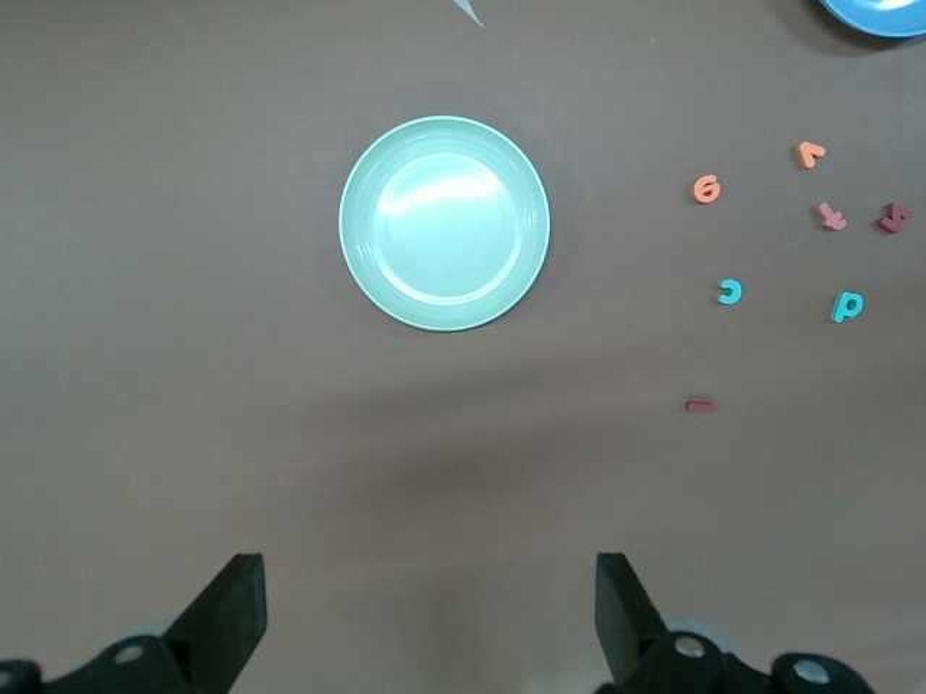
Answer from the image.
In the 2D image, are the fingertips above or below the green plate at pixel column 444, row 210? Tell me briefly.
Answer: The fingertips appear below the green plate at pixel column 444, row 210 in the 2D image.
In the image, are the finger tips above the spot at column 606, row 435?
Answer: Nope.
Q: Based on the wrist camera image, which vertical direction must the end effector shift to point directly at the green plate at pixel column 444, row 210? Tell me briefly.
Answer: The answer is up.
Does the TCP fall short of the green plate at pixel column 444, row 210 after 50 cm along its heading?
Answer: Nope.
